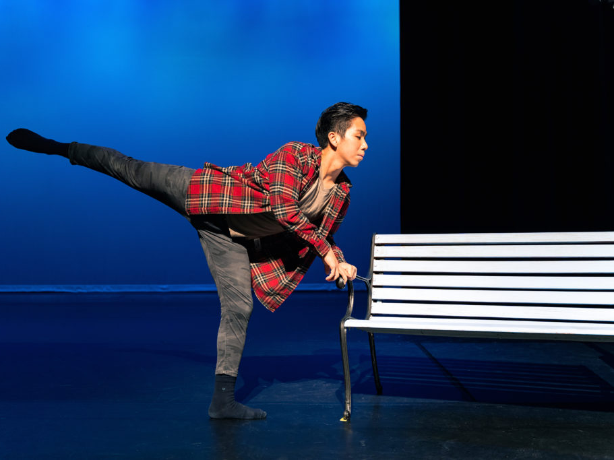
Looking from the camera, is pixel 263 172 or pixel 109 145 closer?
pixel 263 172

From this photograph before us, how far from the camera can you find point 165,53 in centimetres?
783

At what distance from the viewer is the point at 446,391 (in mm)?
2647

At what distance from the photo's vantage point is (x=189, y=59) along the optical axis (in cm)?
784

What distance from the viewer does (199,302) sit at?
6609 millimetres

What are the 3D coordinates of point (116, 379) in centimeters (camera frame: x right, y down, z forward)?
(-93, 73, 293)

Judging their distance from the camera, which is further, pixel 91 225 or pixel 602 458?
pixel 91 225

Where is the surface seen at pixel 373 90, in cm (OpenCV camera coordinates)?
(85, -180, 775)

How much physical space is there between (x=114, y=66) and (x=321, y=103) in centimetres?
275

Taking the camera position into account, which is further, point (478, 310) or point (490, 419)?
point (478, 310)

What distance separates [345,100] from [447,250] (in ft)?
17.7

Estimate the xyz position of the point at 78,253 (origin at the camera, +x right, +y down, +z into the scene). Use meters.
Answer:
(-2.93, 0.30, 7.68)

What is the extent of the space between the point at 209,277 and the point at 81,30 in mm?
3642

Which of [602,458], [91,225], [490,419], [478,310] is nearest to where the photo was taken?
[602,458]

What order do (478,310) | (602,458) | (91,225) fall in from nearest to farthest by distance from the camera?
(602,458) < (478,310) < (91,225)

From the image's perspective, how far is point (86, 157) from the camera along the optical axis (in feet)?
7.93

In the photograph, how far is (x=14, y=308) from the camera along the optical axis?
6.05 meters

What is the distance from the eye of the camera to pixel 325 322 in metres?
4.92

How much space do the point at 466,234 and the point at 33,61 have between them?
6943mm

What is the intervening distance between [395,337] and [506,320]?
1454 mm

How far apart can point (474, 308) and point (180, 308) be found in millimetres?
3991

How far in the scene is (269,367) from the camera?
10.6 feet

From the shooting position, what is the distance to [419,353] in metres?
3.56
